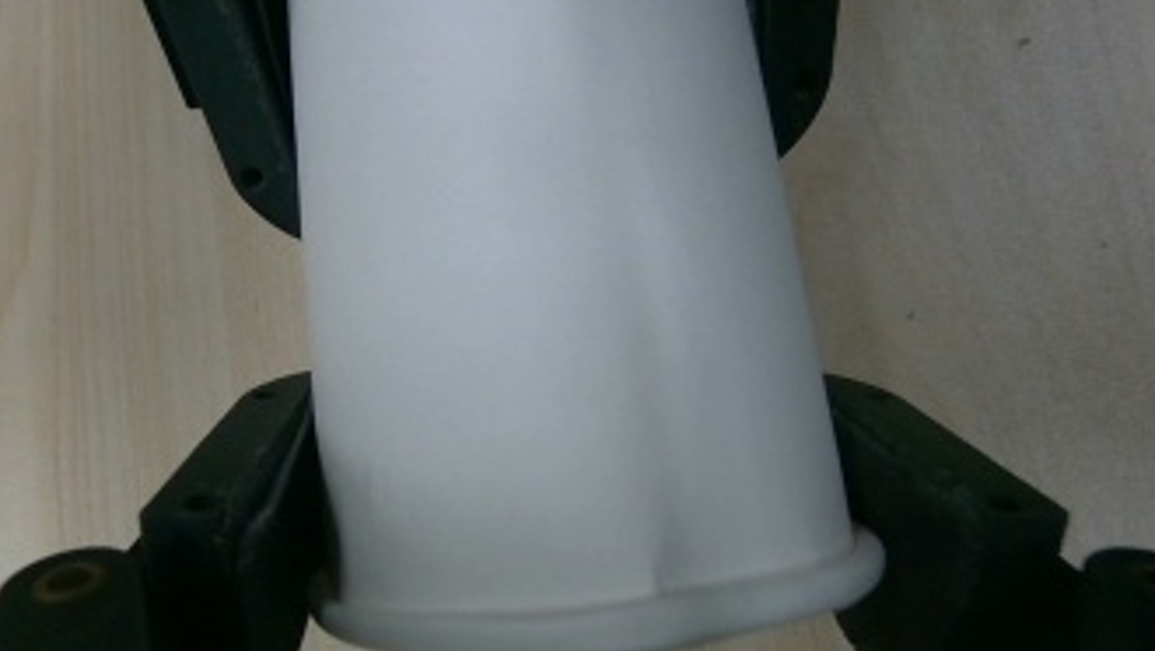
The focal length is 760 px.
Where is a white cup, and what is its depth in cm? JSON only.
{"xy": [575, 418], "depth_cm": 6.2}
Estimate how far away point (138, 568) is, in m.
0.062
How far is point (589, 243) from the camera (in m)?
0.064
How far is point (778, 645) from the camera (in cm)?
13.5
